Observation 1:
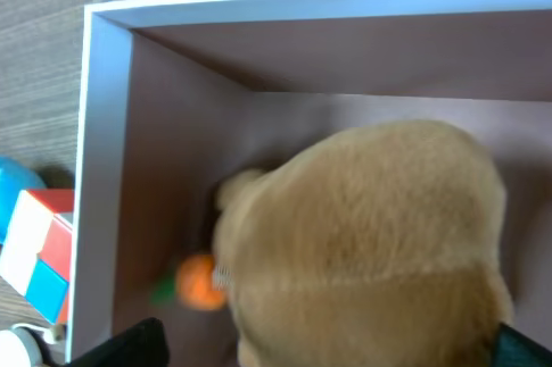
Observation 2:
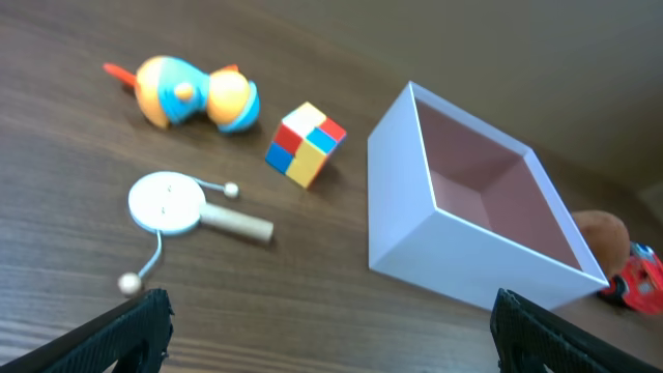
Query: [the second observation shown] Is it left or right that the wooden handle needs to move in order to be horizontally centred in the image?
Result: Right
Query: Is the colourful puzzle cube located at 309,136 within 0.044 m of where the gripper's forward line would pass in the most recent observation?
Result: Yes
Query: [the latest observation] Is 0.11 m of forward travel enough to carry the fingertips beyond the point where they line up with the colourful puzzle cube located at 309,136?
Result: No
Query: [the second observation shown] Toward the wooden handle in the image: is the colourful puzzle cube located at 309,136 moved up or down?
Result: Down
